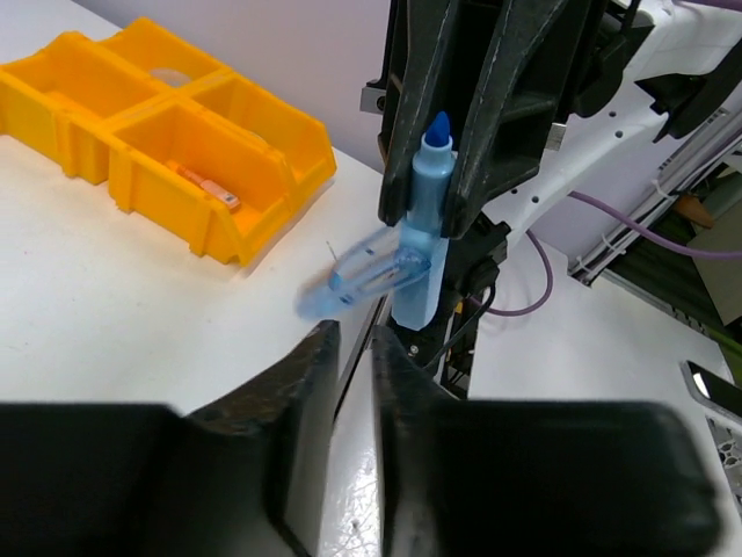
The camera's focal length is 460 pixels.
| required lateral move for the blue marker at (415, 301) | right |
